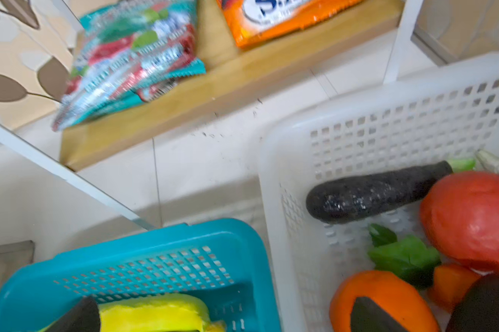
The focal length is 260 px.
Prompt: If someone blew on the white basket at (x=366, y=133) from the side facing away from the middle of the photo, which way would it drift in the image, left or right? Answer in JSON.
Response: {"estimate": "left"}

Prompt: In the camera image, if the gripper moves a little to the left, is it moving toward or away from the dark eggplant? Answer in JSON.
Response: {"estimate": "away from"}

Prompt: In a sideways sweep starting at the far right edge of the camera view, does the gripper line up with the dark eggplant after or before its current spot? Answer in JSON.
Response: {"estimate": "before"}

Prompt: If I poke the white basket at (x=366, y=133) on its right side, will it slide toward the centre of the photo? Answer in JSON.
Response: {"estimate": "yes"}

